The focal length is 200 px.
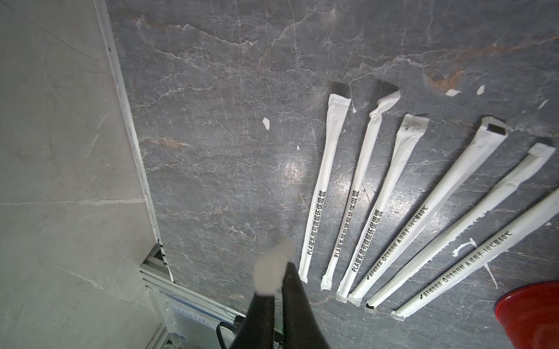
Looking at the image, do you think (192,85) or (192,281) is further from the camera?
(192,281)

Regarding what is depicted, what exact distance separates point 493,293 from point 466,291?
0.065ft

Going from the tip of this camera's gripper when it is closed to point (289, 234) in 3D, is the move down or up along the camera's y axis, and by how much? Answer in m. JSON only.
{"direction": "down", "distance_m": 0.024}

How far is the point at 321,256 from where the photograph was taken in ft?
0.766

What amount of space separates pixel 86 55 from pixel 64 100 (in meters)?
0.053

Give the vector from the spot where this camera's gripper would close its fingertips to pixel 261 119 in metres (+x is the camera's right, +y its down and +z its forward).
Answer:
(-0.015, -0.089, 0.074)

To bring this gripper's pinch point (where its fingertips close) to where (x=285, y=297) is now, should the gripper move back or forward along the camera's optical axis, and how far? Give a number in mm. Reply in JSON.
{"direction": "back", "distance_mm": 18}

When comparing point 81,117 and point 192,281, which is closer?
point 81,117

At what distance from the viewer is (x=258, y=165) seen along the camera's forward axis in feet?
0.636

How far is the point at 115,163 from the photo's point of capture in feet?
0.945

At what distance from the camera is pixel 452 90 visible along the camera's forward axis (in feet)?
0.404

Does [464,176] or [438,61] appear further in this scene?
[464,176]

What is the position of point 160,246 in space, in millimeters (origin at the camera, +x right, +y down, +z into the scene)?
(-214, 136, 355)

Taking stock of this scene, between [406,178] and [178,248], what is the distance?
0.334 m

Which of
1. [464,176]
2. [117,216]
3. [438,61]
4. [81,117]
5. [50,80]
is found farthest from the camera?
[117,216]

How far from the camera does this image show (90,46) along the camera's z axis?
0.217m

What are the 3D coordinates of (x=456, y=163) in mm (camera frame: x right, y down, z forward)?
(127, -3, 140)

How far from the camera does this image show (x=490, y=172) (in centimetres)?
14.0

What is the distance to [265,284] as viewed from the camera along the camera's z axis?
8.2 cm

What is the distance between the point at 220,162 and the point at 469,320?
0.320 m

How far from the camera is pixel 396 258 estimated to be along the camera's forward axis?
0.671 feet

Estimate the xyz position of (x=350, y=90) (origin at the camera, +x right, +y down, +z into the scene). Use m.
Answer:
(0.051, -0.051, 0.139)

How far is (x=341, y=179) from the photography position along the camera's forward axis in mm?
176

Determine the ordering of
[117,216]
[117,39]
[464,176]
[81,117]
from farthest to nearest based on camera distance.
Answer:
[117,216]
[81,117]
[117,39]
[464,176]

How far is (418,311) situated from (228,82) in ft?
1.038

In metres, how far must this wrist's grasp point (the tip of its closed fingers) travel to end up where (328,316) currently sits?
0.270

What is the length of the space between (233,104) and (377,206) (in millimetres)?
151
